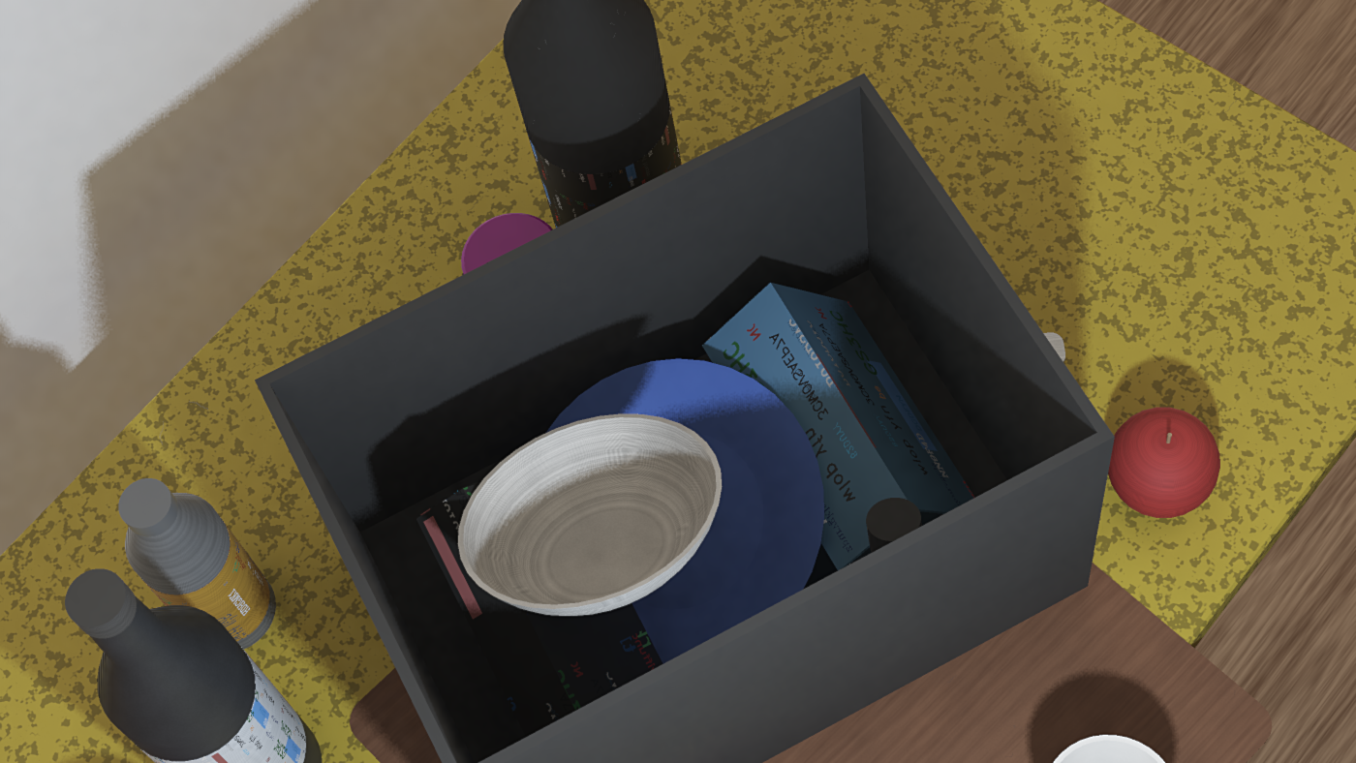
**How much is the distance from the bottle at column 183, row 682 to the box at column 841, row 410?**
0.40 m

**I want to know how far the bowl at column 591, row 514 is from the surface at column 123, row 572.**
0.35 m

**What distance is the bowl at column 591, row 514 from the camera at?**
1.26 m

**What is the distance between the surface at column 826, row 300 and the surface at column 895, row 451, measured point to point?**
0.13 m

**I'd like the distance from the camera to the bottle at column 183, row 682.**
1.16 m

**From where this photo was taken, how far away is the surface at column 197, row 762?**
1.22 m

**Tell me the distance from the camera to the box at column 841, row 410.**
1.31 m

